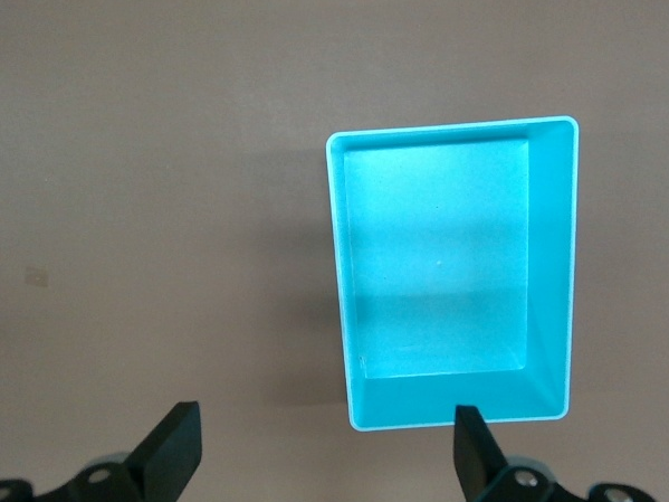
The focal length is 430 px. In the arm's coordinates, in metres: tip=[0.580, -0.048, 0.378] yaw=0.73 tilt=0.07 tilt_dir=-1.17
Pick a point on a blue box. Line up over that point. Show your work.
Blue box: pixel (455, 215)
Going straight down, the gripper lands at: (355, 250)
Offset right in the picture ≈ 0.123 m
Offset up in the picture ≈ 0.043 m
Picture right, in the arm's axes = (cos(yaw), sin(yaw)) = (cos(0.73), sin(0.73)) = (0.745, 0.667)
Picture up, in the arm's axes = (-sin(yaw), cos(yaw)) = (-0.667, 0.745)
Move = offset right × picture right + offset up × picture up = 0.123 × (0.745, 0.667) + 0.043 × (-0.667, 0.745) = (0.063, 0.114) m
Goal = tip + move = (0.580, -0.048) + (0.063, 0.114) = (0.643, 0.066) m
Length of the move = √(0.063² + 0.114²) = 0.130 m
Lined up to begin with (within 0.02 m)? 0.130 ≥ 0.02, so no
